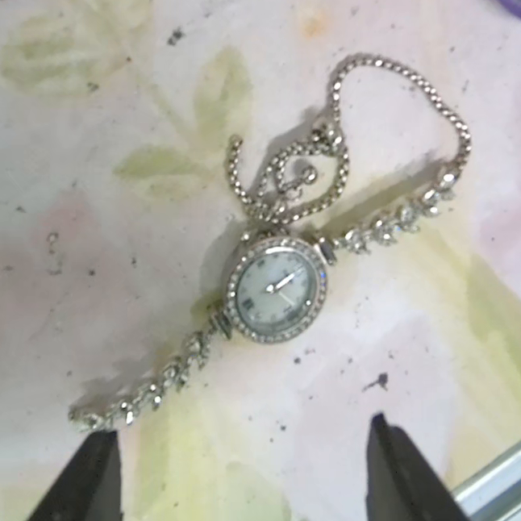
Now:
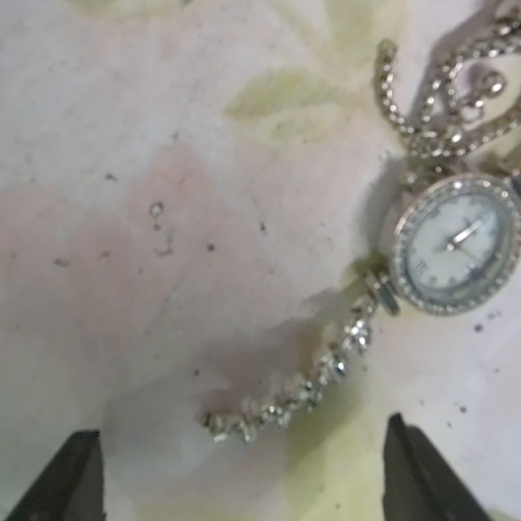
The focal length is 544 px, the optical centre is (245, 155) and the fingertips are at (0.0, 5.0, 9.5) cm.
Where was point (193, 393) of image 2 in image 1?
[64, 390]
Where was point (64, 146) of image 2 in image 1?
out of view
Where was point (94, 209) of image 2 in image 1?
[4, 232]
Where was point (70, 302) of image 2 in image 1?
out of view
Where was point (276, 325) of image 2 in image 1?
[137, 340]
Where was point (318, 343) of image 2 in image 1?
[169, 358]
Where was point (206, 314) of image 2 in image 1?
[82, 325]
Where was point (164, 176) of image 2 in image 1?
[61, 213]
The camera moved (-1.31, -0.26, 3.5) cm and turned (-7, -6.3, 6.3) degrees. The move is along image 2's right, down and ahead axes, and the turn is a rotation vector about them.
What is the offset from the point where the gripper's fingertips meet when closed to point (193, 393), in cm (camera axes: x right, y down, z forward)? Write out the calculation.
Match in image 1: (64, 390)
Lens distortion: small
Without the rotation = (64, 390) rotated by (7, 6.3, -6.3) degrees = (156, 323)
Disparity in y = 323 - 393 = -70 px
Pixels from centre = 323 - 155 = 168 px
Depth = (focal length · move down - pixels from centre · move ahead) / disparity = (544 · (-0.26) - 168 · 3.5) / (-70) = (-141.44 - 588) / (-70) = -729.44 / (-70) = 10.4 cm
Right of the camera ≈ -1.0 cm
Down from the camera ≈ 4.3 cm
Offset = (right, down, depth) - fingertips = (-1.0, 4.3, 10.4) - (0.0, 5.0, 9.5) = (-1.0, -0.7, 0.9) cm
Between the fingers? maybe
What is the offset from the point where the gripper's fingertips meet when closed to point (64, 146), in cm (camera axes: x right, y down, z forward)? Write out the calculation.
Match in image 1: out of view, so can't triangulate
Depth ≈ 8.6 cm
Right of the camera = (x - centre x) · depth / focal length = (64 - 245) · 8.6 / 544 = -2.9 cm
Down from the camera = (y - centre y) · depth / focal length = (146 - 155) · 8.6 / 544 = -0.1 cm
Offset = (right, down, depth) - fingertips = (-2.9, -0.1, 8.6) - (0.0, 5.0, 9.5) = (-2.9, -5.1, -0.9) cm
Between the fingers? no
